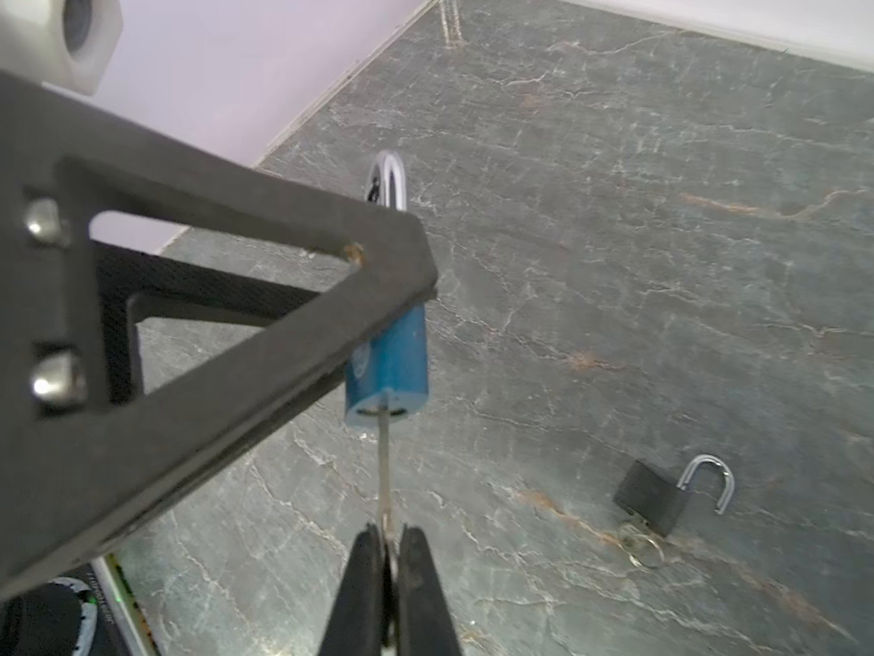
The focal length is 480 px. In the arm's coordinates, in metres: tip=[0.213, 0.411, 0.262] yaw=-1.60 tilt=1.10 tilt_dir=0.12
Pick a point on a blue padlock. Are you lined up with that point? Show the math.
Blue padlock: pixel (388, 365)
Spot straight below the gripper: (492, 613)
Error right in the image ≈ 0.007 m, ignoring height (the point only appears left of the landing spot because of the viewpoint)
Error up in the image ≈ 0.029 m
Image right, in the arm's axes = (cos(yaw), sin(yaw)) = (cos(-1.60), sin(-1.60)) = (-0.029, -1.000)
Image up, in the arm's axes = (-sin(yaw), cos(yaw)) = (1.000, -0.029)
Move = error right × image right + error up × image up = 0.007 × (-0.029, -1.000) + 0.029 × (1.000, -0.029) = (0.029, -0.008) m
Target = tip + move = (0.213, 0.411) + (0.029, -0.008) = (0.242, 0.403) m
Length of the move = √(0.029² + (-0.008)²) = 0.030 m
Lined up (within 0.02 m)? 0.030 ≥ 0.02, so no
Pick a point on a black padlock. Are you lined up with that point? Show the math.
Black padlock: pixel (653, 498)
Spot straight below the gripper: (492, 613)
Error right in the image ≈ 0.104 m
Error up in the image ≈ 0.053 m
Image right, in the arm's axes = (cos(yaw), sin(yaw)) = (cos(-1.60), sin(-1.60)) = (-0.029, -1.000)
Image up, in the arm's axes = (-sin(yaw), cos(yaw)) = (1.000, -0.029)
Move = error right × image right + error up × image up = 0.104 × (-0.029, -1.000) + 0.053 × (1.000, -0.029) = (0.050, -0.106) m
Target = tip + move = (0.213, 0.411) + (0.050, -0.106) = (0.263, 0.305) m
Length of the move = √(0.050² + (-0.106)²) = 0.117 m
Lined up (within 0.02 m)? 0.117 ≥ 0.02, so no
